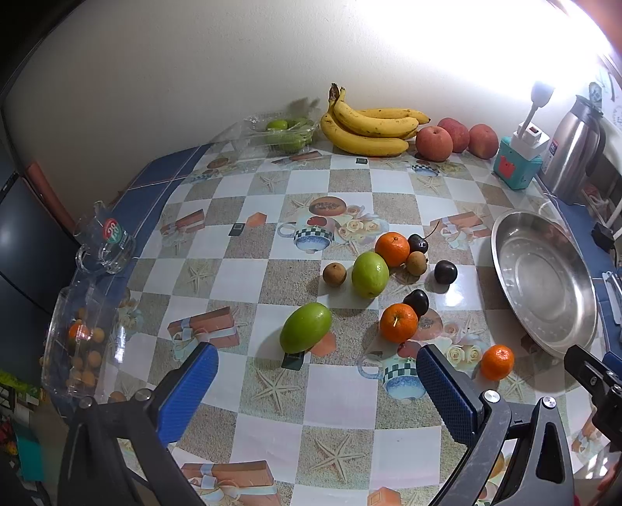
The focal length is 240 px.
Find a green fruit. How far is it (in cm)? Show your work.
Location: (310, 322)
Endpoints: (283, 349), (325, 307)
Apparent span = sqrt((325 - 283)^2 + (349 - 307)^2) = 59 px
Physical span ≈ 5.7 cm
Depth = focal length * physical span / apparent span = 240 * 5.7 / 59 = 23.2 cm
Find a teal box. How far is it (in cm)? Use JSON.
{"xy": [506, 167], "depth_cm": 31.9}
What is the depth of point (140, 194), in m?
0.459
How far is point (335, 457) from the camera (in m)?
0.172
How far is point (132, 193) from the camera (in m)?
0.475
